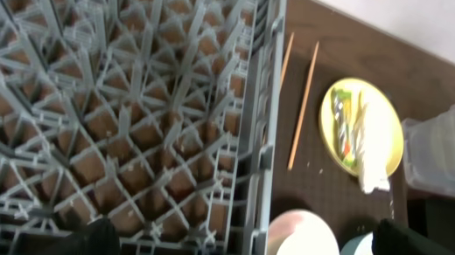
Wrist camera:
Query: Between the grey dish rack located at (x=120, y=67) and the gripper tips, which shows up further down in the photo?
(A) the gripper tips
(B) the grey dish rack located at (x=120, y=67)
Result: A
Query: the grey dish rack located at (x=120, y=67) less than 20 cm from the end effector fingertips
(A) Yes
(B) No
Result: B
